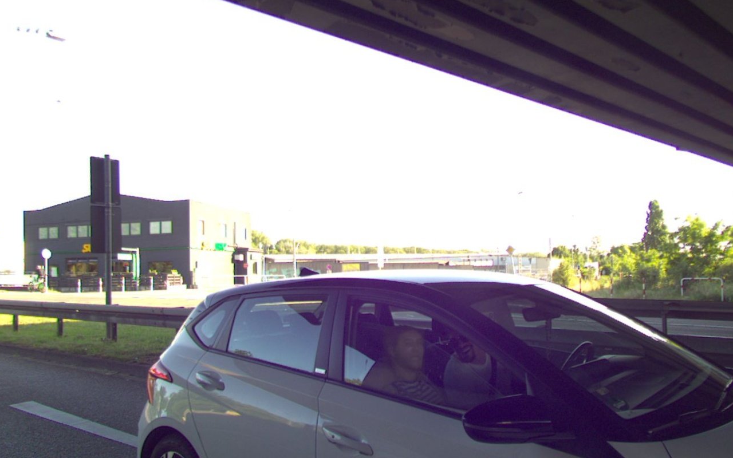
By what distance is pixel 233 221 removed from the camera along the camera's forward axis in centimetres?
5465

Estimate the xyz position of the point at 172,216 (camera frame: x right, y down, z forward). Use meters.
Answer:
(-16.41, -0.99, 48.55)

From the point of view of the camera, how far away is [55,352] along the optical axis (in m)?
9.65

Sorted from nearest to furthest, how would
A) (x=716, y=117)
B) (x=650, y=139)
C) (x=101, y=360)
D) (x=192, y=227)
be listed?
(x=101, y=360) → (x=716, y=117) → (x=650, y=139) → (x=192, y=227)

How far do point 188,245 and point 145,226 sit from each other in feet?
14.5

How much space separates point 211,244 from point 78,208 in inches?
491

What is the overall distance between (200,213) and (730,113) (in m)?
42.6

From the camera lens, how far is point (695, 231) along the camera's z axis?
48782mm

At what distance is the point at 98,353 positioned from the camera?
9053 millimetres

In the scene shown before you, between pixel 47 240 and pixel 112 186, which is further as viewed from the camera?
pixel 47 240

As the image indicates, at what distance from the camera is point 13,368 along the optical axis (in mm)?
8962

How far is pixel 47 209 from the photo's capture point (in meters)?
52.6

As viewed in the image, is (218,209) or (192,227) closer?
(192,227)

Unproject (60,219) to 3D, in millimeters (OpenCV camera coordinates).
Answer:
(-27788, -749, 52234)

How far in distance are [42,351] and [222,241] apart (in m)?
44.0

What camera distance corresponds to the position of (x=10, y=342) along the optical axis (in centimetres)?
1079

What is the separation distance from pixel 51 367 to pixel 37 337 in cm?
290

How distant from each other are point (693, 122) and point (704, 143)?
432cm

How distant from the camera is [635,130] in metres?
15.0

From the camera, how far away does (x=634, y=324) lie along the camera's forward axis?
109 inches

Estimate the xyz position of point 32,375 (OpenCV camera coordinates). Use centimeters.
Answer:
(-487, 209, 828)

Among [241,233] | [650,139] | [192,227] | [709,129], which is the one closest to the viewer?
[709,129]

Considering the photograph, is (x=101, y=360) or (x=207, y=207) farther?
(x=207, y=207)
